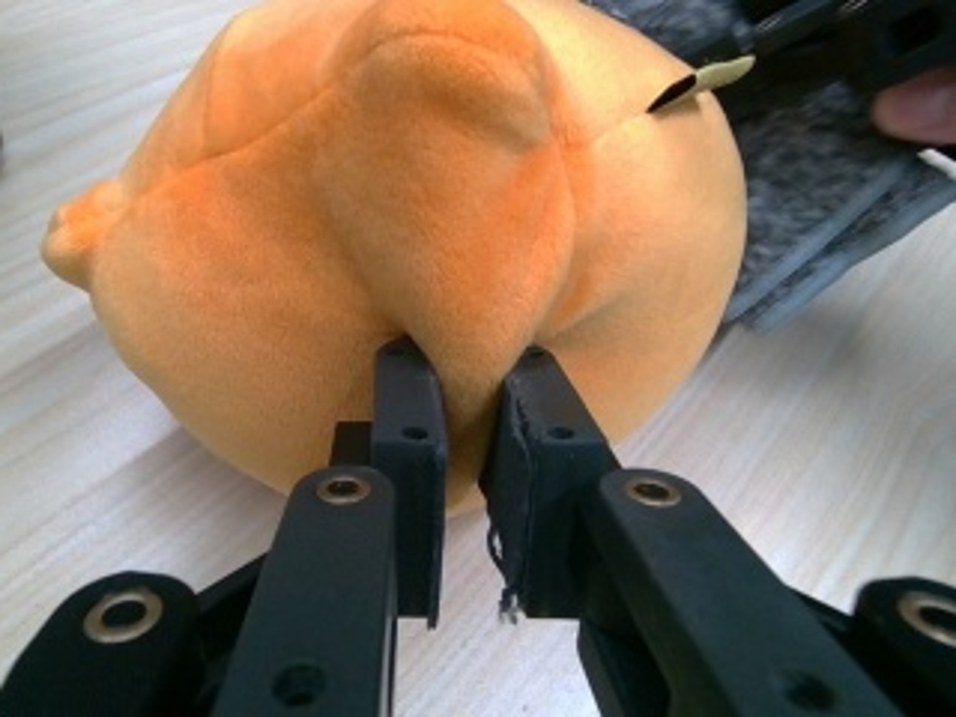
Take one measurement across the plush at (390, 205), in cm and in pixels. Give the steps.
Real size ~ 10.6 cm
Opposite edges: (214, 44), (635, 428)
Size in pixels = sqrt((635 - 214)**2 + (428 - 44)**2) = 570 px
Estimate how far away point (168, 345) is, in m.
0.11
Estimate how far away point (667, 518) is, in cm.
6.6
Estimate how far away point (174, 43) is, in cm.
27.6
